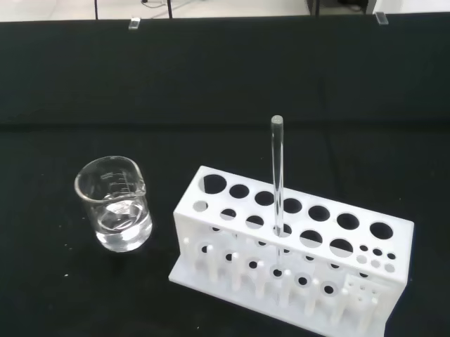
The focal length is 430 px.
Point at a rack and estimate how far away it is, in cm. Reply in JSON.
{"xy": [295, 264], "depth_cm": 48.2}
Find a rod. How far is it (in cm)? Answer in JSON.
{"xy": [278, 175], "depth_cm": 32.7}
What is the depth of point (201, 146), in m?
0.625
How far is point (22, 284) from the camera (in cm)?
48.0
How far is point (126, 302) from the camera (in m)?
0.462
